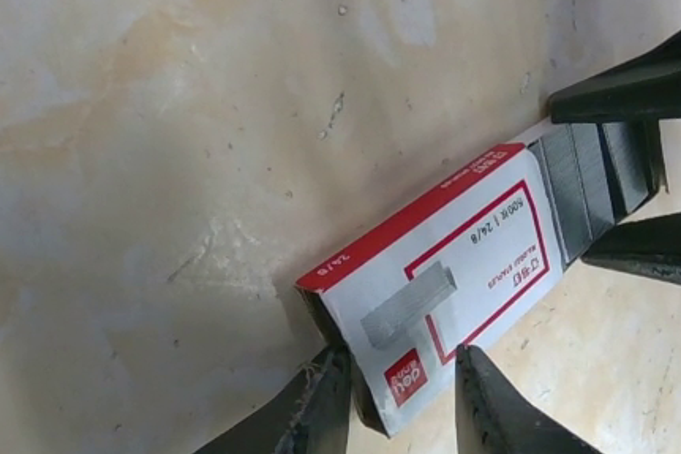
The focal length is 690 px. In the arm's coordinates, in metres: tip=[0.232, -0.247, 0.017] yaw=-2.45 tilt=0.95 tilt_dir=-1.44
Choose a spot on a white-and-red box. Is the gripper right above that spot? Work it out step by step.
White-and-red box: at (443, 274)
Spot straight below the gripper: (396, 362)
Gap right in the image ≈ 0.012 m
Gap up in the image ≈ 0.018 m
Image right, in the arm's axes = (cos(yaw), sin(yaw)) = (cos(-2.45), sin(-2.45)) = (-0.770, -0.638)
Image up, in the arm's axes = (-sin(yaw), cos(yaw)) = (0.638, -0.770)
Move = gap right * image right + gap up * image up = 0.012 * (-0.770, -0.638) + 0.018 * (0.638, -0.770) = (0.002, -0.022) m
Target = tip + move = (0.232, -0.247) + (0.002, -0.022) = (0.234, -0.269) m
Distance to move = sqrt(0.002^2 + (-0.022)^2) = 0.022 m
Lined up (within 0.02 m)? 0.022 >= 0.02, so no
